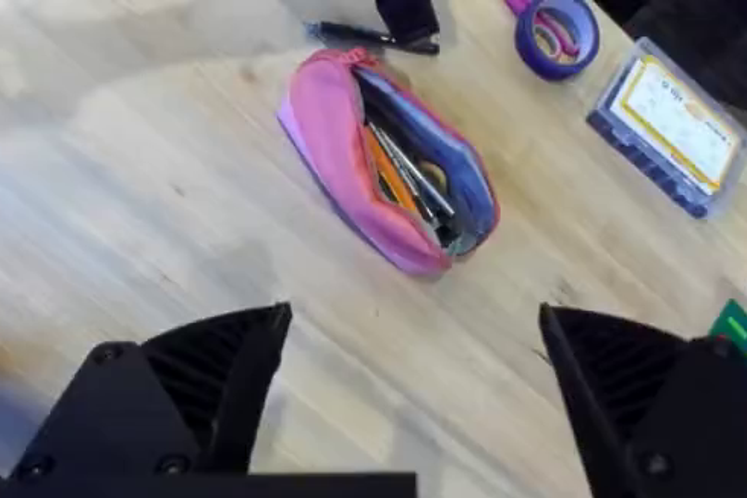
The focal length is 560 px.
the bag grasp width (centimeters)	12
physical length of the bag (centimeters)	22
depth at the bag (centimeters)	45
